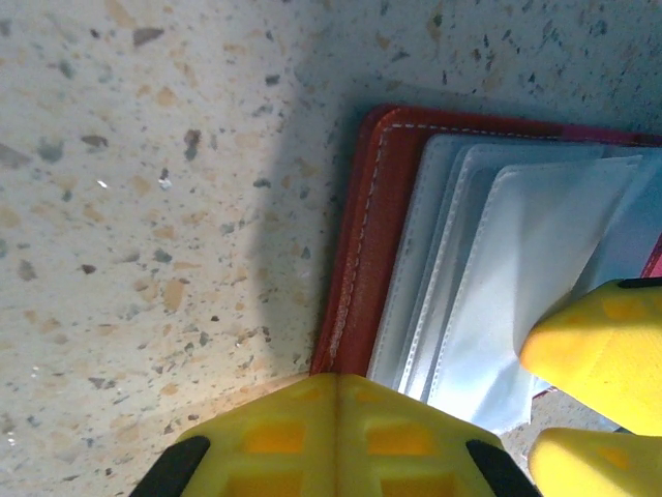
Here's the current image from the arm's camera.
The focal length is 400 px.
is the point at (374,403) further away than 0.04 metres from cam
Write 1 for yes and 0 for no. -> 1
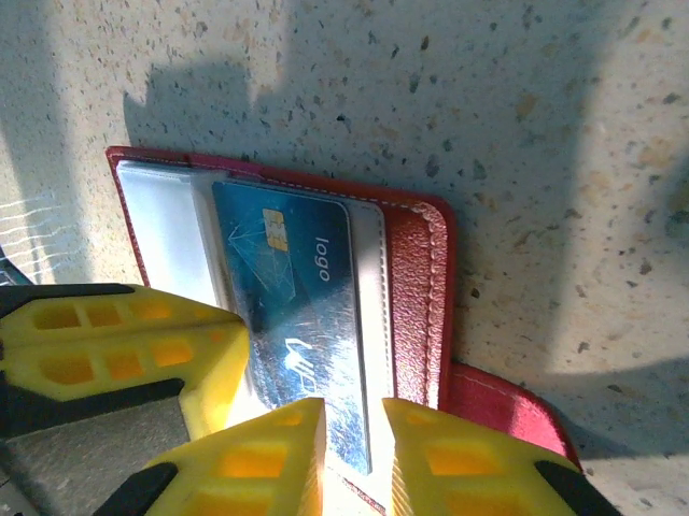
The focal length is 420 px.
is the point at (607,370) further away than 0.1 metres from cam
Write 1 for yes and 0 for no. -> 0
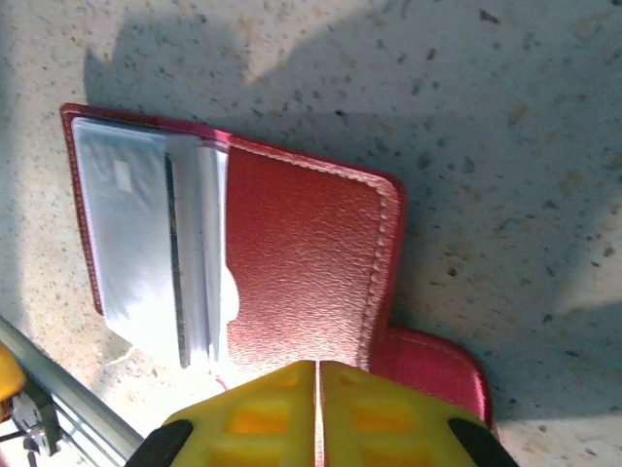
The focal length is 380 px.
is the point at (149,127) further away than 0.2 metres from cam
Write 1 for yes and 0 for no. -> 0
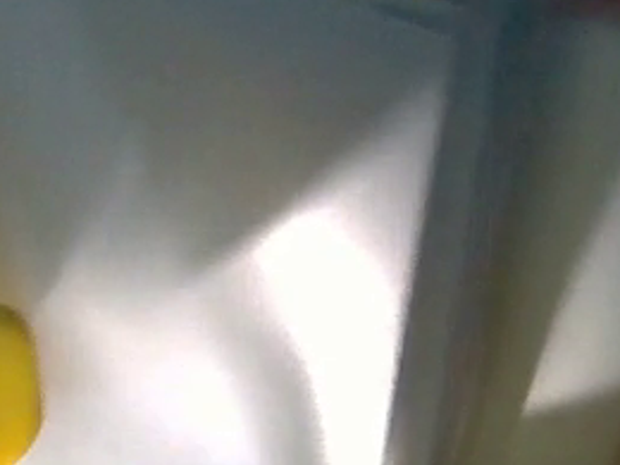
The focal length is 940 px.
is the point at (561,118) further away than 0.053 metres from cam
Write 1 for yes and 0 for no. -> 1
